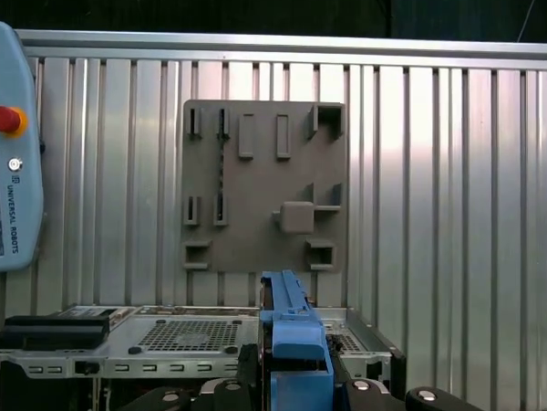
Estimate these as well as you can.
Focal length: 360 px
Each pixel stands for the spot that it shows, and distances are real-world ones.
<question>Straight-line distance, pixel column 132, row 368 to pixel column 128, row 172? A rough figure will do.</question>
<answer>26 cm</answer>
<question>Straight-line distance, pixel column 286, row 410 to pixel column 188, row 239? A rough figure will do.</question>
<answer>35 cm</answer>
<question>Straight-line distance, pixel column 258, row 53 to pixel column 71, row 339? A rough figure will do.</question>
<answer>39 cm</answer>
